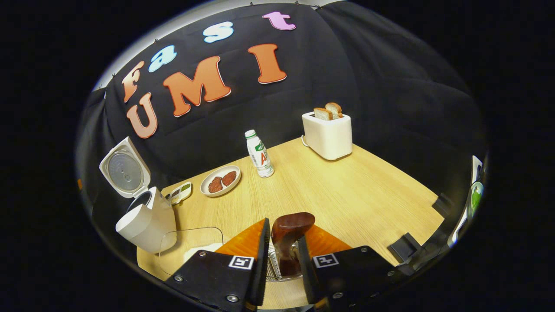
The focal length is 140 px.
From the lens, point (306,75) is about 655 mm away.
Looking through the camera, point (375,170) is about 354 mm away.
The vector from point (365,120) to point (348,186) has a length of 677 mm.
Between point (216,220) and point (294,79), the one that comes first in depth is point (216,220).
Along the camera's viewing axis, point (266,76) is 627 mm out.
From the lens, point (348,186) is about 347 mm away.
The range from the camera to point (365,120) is 762 mm.
